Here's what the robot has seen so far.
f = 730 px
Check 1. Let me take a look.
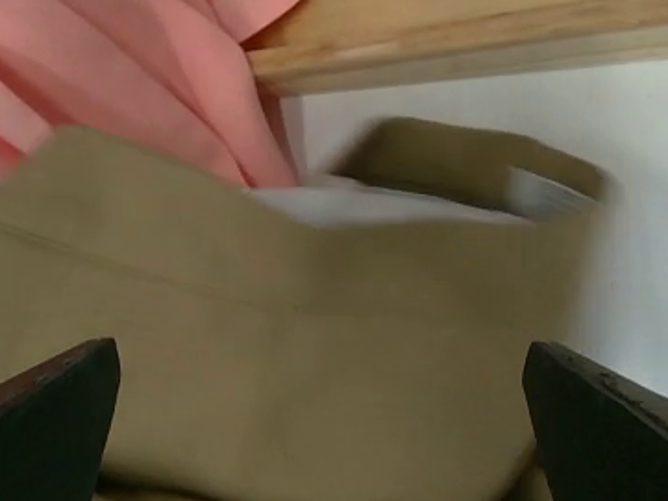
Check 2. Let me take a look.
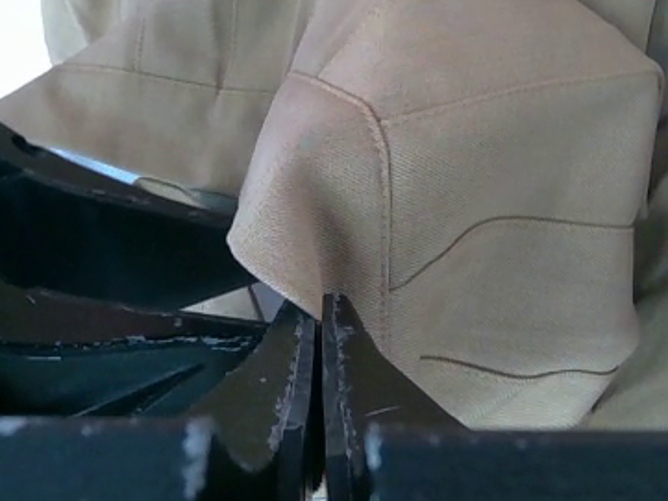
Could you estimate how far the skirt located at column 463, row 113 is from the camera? Roughly 17 centimetres.
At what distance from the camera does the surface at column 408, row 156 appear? About 16 centimetres.
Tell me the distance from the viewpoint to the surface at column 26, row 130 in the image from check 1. The camera is 42 centimetres from the surface at column 26, row 130 in the image from check 1.
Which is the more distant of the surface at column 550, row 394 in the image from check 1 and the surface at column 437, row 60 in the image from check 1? That's the surface at column 437, row 60 in the image from check 1.
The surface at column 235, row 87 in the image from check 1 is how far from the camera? It's about 48 centimetres away.
